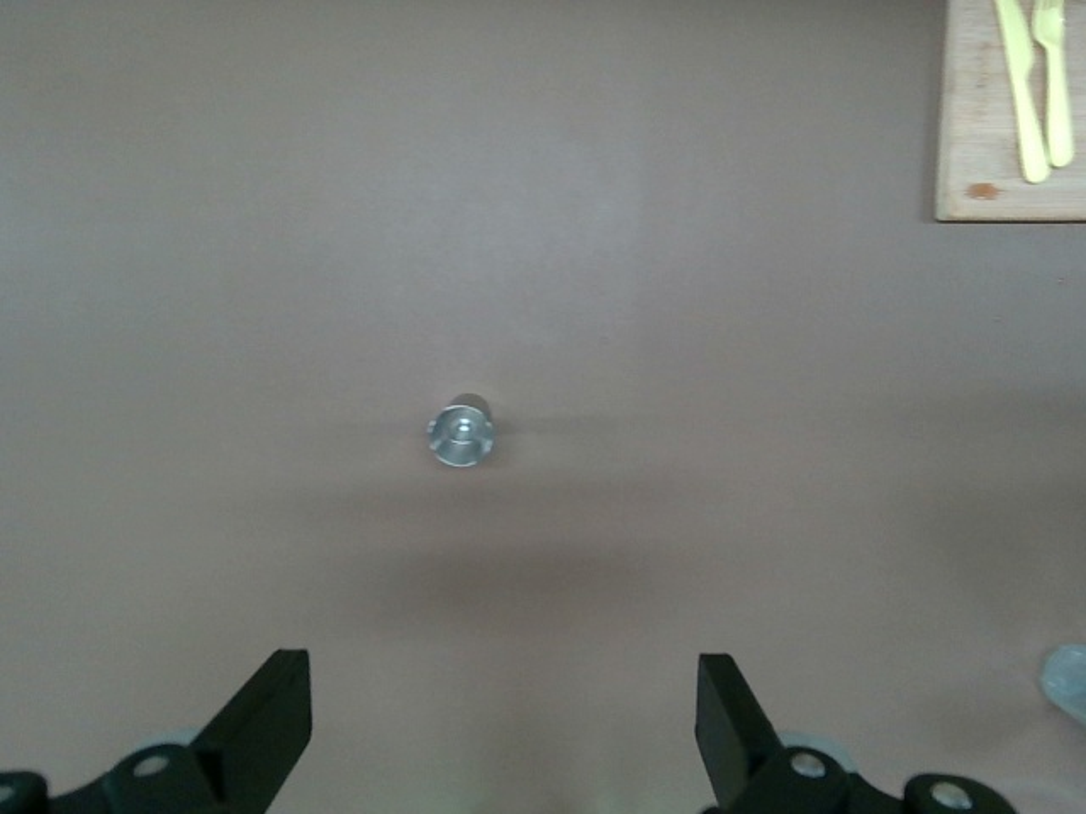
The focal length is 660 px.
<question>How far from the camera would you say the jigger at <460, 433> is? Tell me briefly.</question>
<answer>Measured from the camera, the jigger at <460, 433> is 51.4 centimeters away.</answer>
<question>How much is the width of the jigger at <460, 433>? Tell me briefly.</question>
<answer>Edge to edge, the jigger at <460, 433> spans 6.1 centimeters.</answer>
